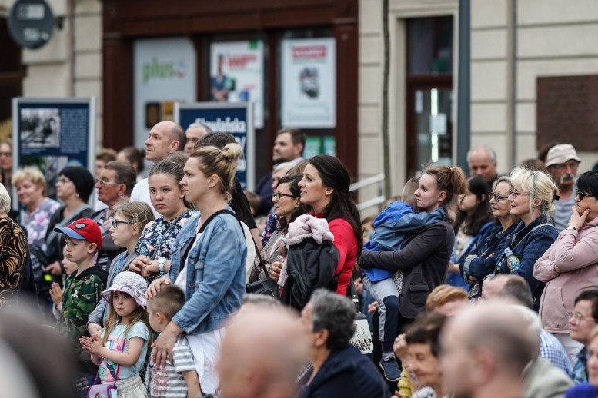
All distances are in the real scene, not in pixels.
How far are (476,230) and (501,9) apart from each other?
12.8 meters

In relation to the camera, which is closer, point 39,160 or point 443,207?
point 443,207

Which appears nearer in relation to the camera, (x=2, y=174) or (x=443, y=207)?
(x=443, y=207)

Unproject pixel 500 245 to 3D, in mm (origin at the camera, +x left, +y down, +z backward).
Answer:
(-1391, 321, -15135)

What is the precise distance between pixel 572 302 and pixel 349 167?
20238 millimetres

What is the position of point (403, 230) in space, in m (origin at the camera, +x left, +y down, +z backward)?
(-0.73, 0.22, -15.40)

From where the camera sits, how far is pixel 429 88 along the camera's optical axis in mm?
33110

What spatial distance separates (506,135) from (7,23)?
42.9 ft

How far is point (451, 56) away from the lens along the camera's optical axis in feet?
107

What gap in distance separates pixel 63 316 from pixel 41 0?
22852 mm

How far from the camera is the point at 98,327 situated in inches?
553

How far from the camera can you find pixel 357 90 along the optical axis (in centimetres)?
3355

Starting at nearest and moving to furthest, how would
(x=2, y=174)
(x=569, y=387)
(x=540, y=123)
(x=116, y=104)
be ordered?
(x=569, y=387) → (x=2, y=174) → (x=540, y=123) → (x=116, y=104)

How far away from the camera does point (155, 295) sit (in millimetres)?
12778

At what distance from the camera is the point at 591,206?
45.7 ft

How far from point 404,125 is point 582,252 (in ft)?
65.3

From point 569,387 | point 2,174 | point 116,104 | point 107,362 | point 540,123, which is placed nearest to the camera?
point 569,387

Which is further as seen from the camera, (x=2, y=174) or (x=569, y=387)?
(x=2, y=174)

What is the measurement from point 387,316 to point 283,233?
3.04ft

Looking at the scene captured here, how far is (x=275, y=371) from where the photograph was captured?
649cm

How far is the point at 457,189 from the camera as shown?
16.1 m

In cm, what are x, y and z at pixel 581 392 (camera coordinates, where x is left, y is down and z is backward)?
(-122, 84, -947)

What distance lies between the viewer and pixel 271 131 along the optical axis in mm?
35484
